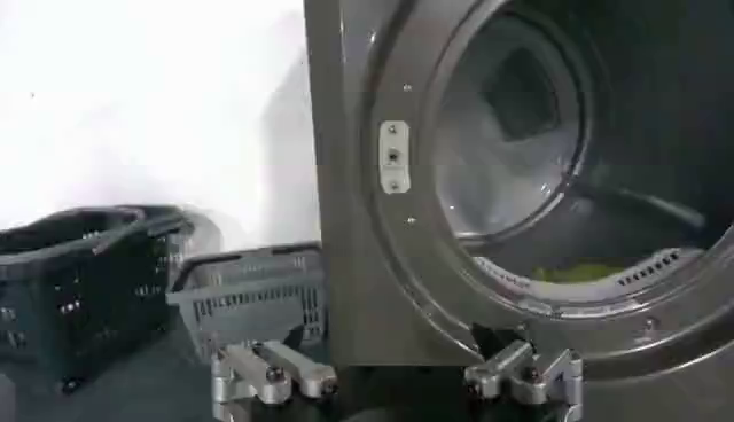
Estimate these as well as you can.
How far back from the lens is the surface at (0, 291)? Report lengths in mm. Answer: around 391 mm
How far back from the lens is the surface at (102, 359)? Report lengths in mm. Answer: around 466 mm
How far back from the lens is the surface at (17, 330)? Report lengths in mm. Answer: around 407 mm
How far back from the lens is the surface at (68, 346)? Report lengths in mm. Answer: around 425 mm
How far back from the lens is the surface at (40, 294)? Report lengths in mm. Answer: around 393 mm
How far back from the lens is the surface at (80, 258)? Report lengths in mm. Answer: around 426 mm
